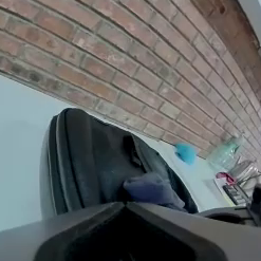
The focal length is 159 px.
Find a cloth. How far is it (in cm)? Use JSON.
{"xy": [154, 189], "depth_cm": 17.5}
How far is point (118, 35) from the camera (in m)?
0.465
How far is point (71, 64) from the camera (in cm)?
47.8
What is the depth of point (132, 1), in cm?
41.5
